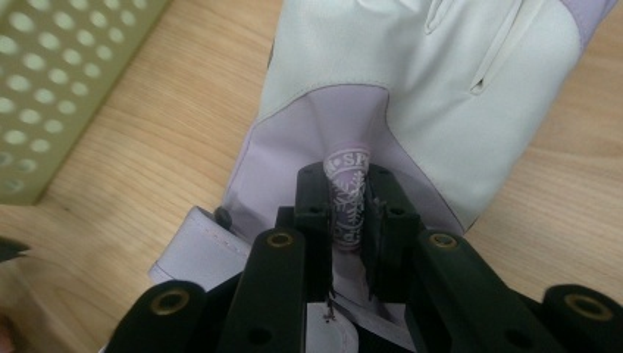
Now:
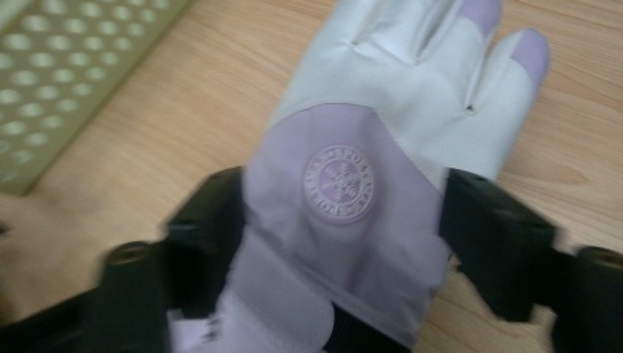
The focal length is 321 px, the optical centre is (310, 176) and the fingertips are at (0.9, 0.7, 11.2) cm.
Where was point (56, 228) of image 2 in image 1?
[73, 236]
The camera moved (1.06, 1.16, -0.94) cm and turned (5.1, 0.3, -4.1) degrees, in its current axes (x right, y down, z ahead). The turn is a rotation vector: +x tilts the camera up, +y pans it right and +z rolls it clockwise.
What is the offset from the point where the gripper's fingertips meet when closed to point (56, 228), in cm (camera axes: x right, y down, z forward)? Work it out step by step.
Same point in image 1: (73, 236)
Lens distortion: small
With the camera's turn undone = (73, 236) rotated by (-5.1, -0.3, 4.1) degrees = (61, 249)
Parallax in y = 249 − 228 = 21 px
Pixels from centre = 249 − 176 = 73 px
Depth = (focal length × move down − pixels from centre × move ahead) / parallax = (321 × 1.16 − 73 × (-0.94)) / 21 = (372.36 − (-68.62)) / 21 = 440.98 / 21 = 21.0 cm
Right of the camera ≈ -16.9 cm
Down from the camera ≈ 3.5 cm
Offset = (right, down, depth) − fingertips = (-16.9, 3.5, 21.0) − (0.9, 0.7, 11.2) = (-17.8, 2.8, 9.8) cm
If I closed now, would that point be between the fingertips? no
